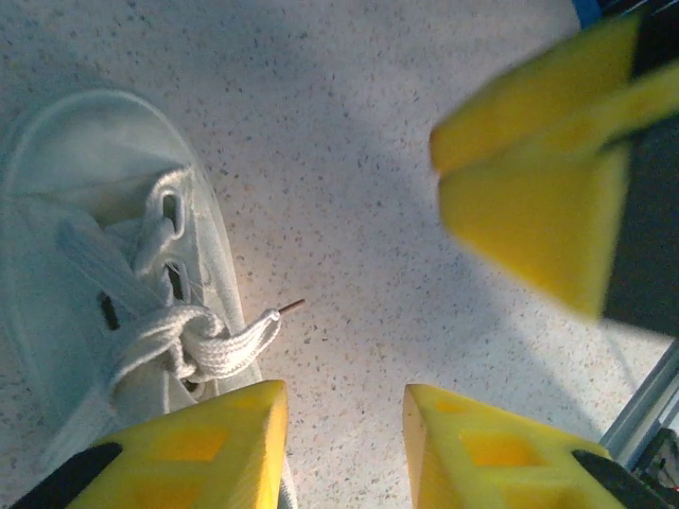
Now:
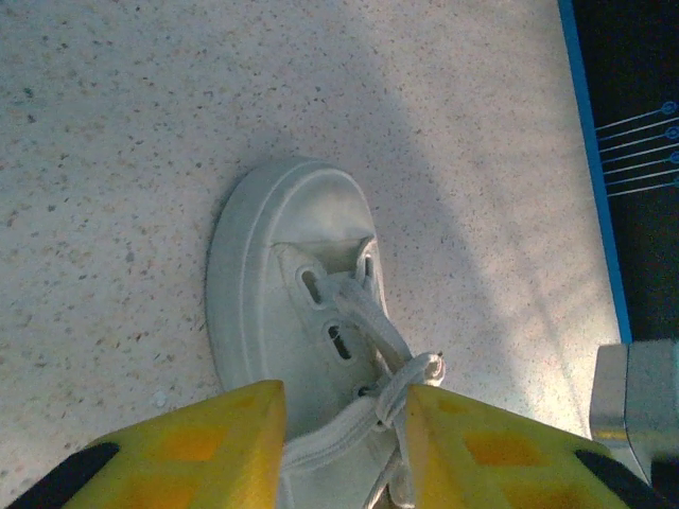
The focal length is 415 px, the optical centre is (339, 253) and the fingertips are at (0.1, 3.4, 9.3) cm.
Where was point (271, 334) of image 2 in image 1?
[28, 311]
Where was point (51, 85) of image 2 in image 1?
out of view
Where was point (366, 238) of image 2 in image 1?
[165, 170]
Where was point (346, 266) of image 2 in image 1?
[135, 212]
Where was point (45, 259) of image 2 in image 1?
out of view
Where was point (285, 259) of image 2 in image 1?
[35, 215]
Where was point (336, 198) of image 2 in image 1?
[105, 127]
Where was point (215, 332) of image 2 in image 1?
out of view
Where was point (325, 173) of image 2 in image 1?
[86, 97]
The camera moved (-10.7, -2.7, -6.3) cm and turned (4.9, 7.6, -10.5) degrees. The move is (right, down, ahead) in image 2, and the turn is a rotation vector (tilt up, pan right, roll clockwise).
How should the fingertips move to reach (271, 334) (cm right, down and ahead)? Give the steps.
Match in image 1: (28, 311)
Lens distortion: small
With the camera's turn undone = (28, 311) rotated by (-4.9, -7.6, 10.5) degrees = (-82, 286)
Parallax in x = -82 - 271 = -353 px
Pixels from centre = -82 - 339 = -421 px
Depth = (focal length × move right - pixels from centre × move ahead) / parallax = (415 × (-10.7) - (-421) × (-6.3)) / (-353) = (-4440.5 - 2652.3) / (-353) = -7092.8 / (-353) = 20.1 cm
Right of the camera = (x - centre x) × depth / focal length = (271 - 339) × 20.1 / 415 = -3.3 cm
Down from the camera = (y - centre y) × depth / focal length = (334 - 253) × 20.1 / 415 = 3.9 cm
Offset = (right, down, depth) - fingertips = (-3.3, 3.9, 20.1) - (0.1, 3.4, 9.3) = (-3.4, 0.5, 10.8) cm
Would the fingertips close on that exact spot? no
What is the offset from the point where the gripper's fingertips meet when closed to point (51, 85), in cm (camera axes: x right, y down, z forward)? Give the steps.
Match in image 1: out of view, so can't triangulate
Depth ≈ 18.8 cm
Right of the camera ≈ -13.3 cm
Down from the camera ≈ -7.8 cm
Offset = (right, down, depth) - fingertips = (-13.3, -7.8, 18.8) - (0.1, 3.4, 9.3) = (-13.4, -11.2, 9.5) cm
Would the fingertips close on that exact spot? no
